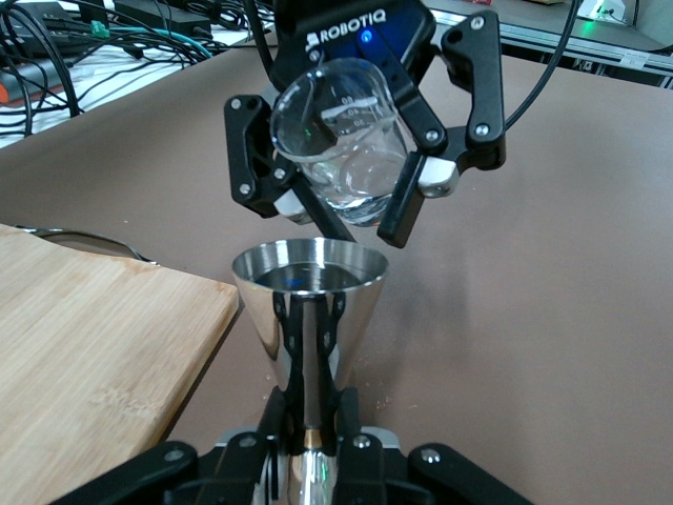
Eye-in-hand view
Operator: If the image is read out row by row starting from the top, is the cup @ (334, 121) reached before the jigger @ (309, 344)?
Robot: Yes
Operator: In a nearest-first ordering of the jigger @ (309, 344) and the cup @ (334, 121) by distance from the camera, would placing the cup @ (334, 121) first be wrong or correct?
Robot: Wrong
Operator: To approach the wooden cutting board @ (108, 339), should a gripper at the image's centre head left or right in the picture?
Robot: Left
